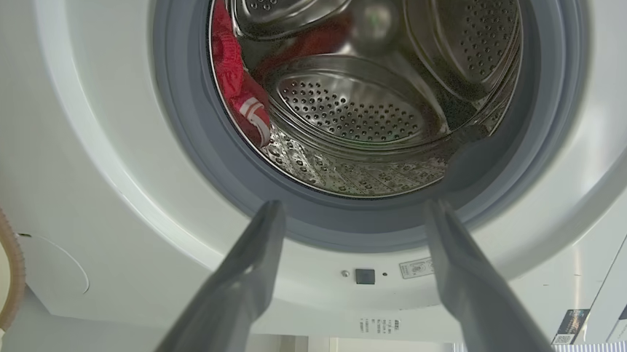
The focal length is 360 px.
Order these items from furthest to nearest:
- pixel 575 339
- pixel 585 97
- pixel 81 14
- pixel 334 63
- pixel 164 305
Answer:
1. pixel 334 63
2. pixel 164 305
3. pixel 575 339
4. pixel 81 14
5. pixel 585 97

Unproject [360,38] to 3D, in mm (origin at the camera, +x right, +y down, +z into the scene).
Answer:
(83, -246, 645)

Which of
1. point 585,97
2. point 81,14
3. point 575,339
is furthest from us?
point 575,339

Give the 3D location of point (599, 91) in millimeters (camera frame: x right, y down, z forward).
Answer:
(224, -68, 256)

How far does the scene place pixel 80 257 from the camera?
1.484 ft

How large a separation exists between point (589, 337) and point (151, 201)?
1.712 feet

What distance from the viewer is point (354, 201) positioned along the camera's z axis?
425mm

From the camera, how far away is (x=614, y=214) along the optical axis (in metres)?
0.287

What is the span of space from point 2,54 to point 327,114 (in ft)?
1.628

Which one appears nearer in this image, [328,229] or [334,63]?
[328,229]

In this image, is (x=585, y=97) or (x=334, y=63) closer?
(x=585, y=97)

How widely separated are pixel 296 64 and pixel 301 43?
41mm

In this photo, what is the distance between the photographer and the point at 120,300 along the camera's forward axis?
1.601ft

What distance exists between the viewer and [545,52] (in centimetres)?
25.2

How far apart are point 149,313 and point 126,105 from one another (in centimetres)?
28.7

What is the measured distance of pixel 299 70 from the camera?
703 millimetres

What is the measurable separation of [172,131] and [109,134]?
0.210 feet

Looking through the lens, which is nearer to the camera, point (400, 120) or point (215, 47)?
point (215, 47)

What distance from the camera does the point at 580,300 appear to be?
34.5cm

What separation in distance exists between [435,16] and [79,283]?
2.139 ft

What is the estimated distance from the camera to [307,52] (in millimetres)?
681

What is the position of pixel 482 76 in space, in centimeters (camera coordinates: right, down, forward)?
(29.4, -17.6, 60.2)

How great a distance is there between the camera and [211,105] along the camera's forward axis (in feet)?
1.291
